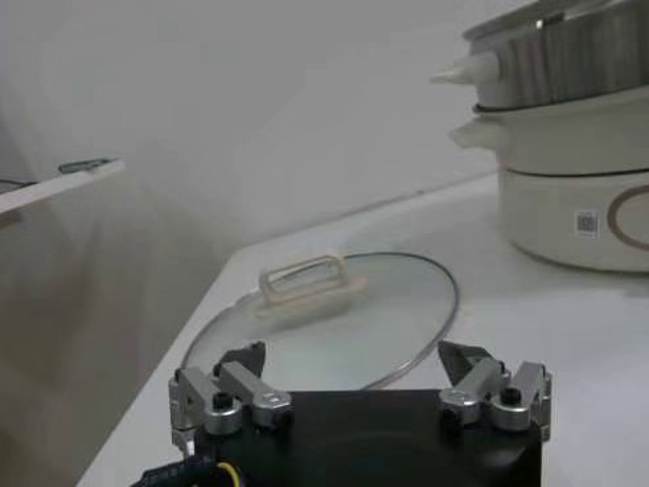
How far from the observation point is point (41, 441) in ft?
3.328

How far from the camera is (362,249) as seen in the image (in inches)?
23.38

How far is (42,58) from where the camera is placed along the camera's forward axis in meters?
0.737

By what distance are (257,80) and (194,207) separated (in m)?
0.252

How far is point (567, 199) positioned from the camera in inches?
13.63

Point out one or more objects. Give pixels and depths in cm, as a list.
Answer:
- cover (327, 318): 44.1 cm

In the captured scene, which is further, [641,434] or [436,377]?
[436,377]

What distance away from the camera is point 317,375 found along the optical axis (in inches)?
14.04

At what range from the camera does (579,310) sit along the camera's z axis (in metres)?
0.326

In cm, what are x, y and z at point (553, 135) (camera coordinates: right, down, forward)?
(17.9, -8.4, 33.7)

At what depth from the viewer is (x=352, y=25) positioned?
684mm

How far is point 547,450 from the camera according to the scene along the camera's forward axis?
0.229 metres

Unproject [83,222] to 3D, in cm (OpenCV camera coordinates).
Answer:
(-45.8, -3.9, 82.9)

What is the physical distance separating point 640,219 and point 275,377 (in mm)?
309

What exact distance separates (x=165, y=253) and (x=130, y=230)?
0.078m

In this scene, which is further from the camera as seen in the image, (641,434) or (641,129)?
(641,129)

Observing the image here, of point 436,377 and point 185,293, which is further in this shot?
point 185,293

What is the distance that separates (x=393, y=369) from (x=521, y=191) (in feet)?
0.661
